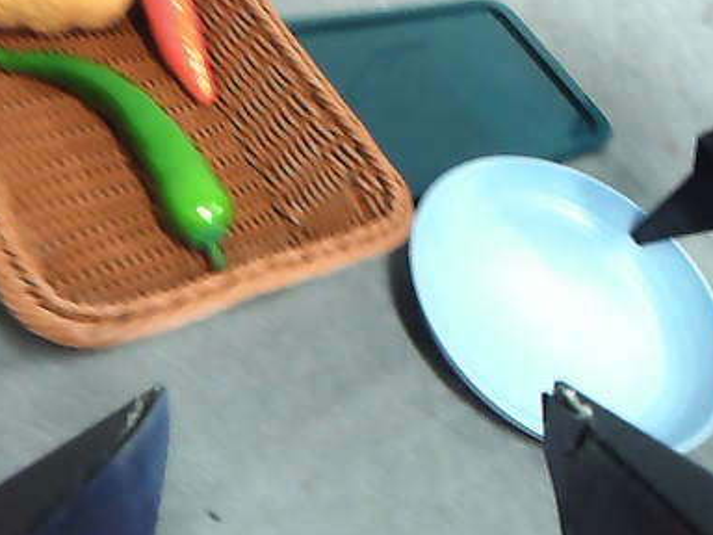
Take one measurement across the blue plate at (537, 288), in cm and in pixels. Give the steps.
Physical size: about 19.8 cm
Edges: (434, 183), (703, 439)
Apparent size = sqrt((703 - 434)^2 + (439 - 183)^2) = 371 px
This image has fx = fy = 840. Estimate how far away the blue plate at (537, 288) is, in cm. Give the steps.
Distance = focal length * physical size / apparent size = 840 * 19.8 / 371 = 44.8 cm
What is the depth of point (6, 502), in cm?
9.2
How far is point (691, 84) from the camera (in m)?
0.71
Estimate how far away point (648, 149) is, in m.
0.63
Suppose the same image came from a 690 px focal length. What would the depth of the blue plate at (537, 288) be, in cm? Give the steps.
Distance = focal length * physical size / apparent size = 690 * 19.8 / 371 = 36.8 cm
